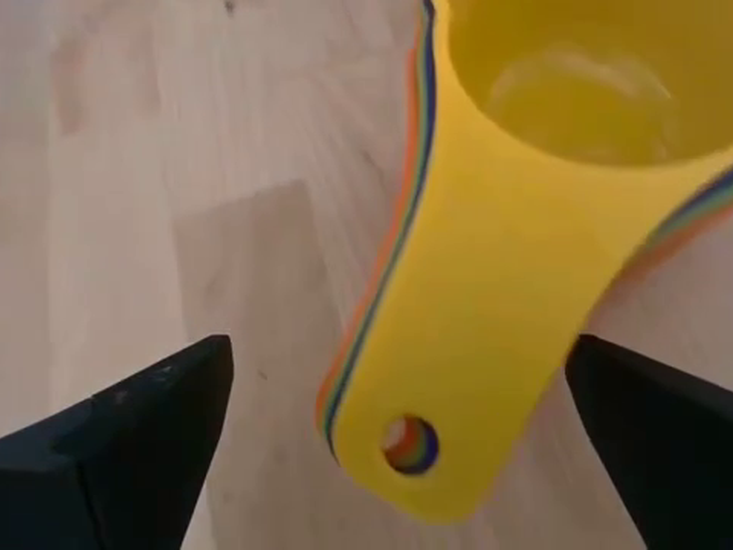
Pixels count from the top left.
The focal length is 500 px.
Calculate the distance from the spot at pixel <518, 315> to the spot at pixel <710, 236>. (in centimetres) 9.6 cm.
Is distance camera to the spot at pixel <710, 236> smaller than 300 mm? Yes.
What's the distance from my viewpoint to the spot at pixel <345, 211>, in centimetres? 16.5 cm.
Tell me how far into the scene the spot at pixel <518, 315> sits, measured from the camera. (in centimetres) 9.0 cm.
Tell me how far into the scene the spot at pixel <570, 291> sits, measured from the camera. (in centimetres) 9.0 cm.
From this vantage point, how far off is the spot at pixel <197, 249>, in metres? 0.166 m.
